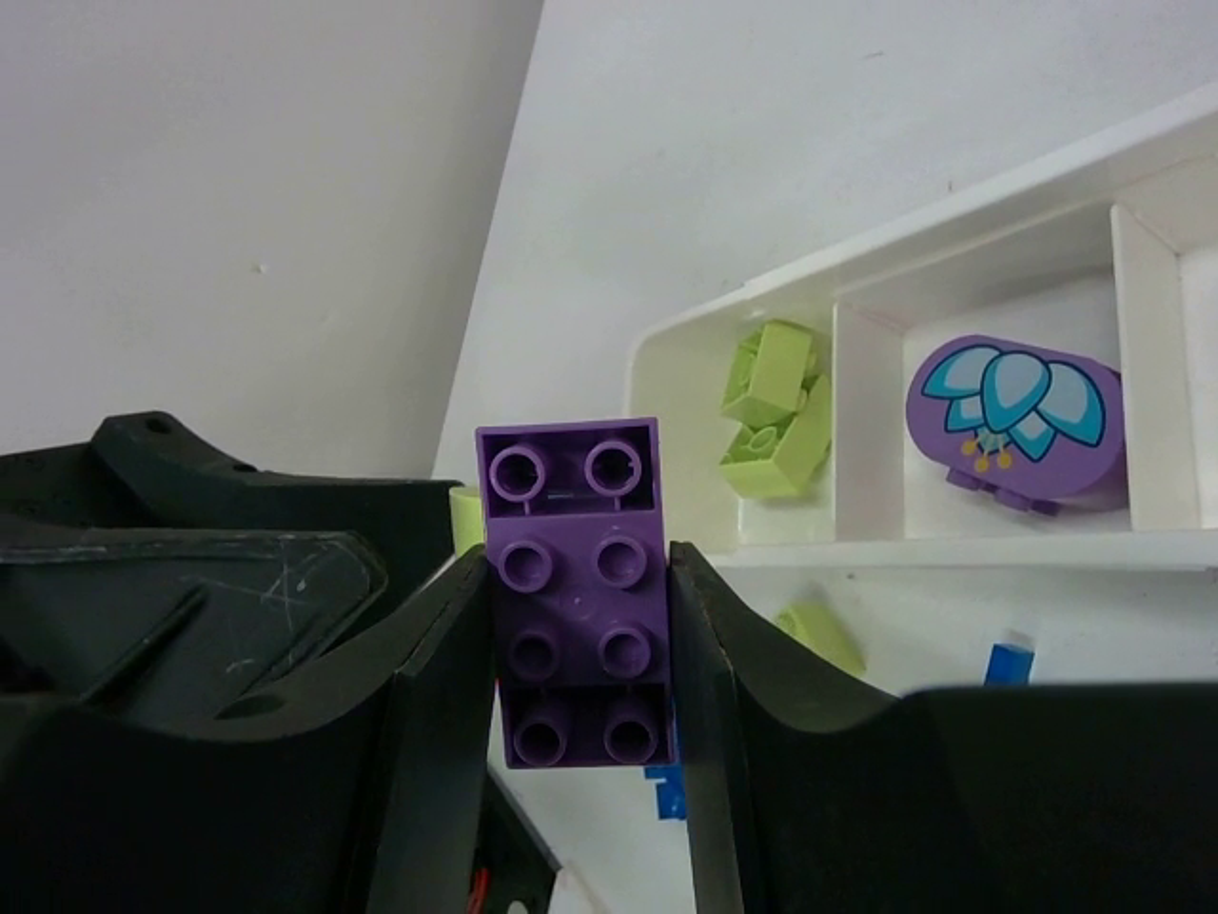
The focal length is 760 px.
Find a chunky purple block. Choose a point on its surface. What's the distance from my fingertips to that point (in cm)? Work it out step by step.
Where the fingertips would meet: pixel (586, 560), depth ≈ 14.9 cm
Chunky purple block: pixel (573, 513), depth ≈ 13.1 cm
Ahead = object depth - fingertip depth = 13.1 - 14.9 = -1.8 cm
Right of the fingertips ≈ -0.2 cm
Down from the fingertips ≈ -1.0 cm
Total distance = √(ahead² + right² + down²) = √((-1.8)² + (-0.2)² + (-1.0)²) = 2.1 cm
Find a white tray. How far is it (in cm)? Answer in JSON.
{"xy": [1080, 252], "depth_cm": 20.5}
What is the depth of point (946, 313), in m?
0.252
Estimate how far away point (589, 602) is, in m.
0.132
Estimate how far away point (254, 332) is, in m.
0.637
